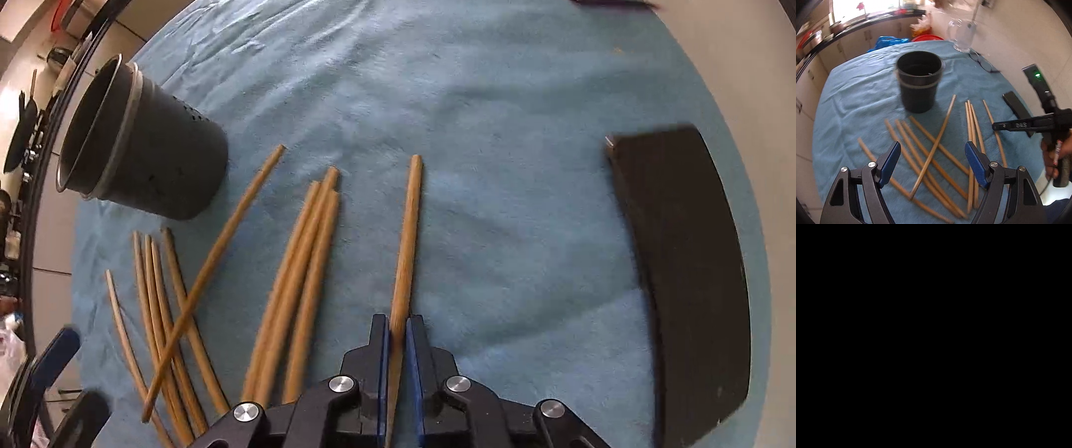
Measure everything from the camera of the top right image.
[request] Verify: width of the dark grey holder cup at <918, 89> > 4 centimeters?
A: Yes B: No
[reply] A
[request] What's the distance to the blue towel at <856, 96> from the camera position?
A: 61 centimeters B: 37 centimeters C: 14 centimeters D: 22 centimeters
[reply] D
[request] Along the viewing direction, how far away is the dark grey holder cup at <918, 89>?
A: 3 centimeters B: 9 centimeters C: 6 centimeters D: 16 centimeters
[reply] D
